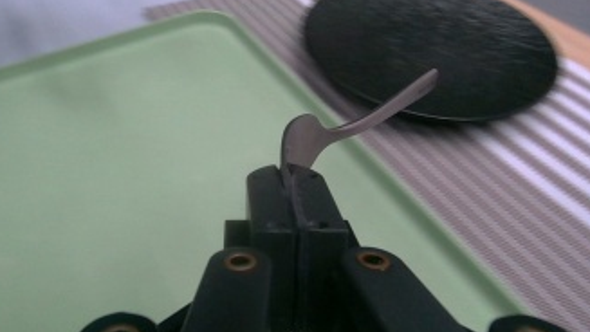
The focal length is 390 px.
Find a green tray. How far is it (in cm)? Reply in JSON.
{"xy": [89, 184], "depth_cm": 26.0}
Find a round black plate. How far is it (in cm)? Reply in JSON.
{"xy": [444, 42], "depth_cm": 34.3}
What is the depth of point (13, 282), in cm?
21.8
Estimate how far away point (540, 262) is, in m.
0.226
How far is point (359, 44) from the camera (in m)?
0.338
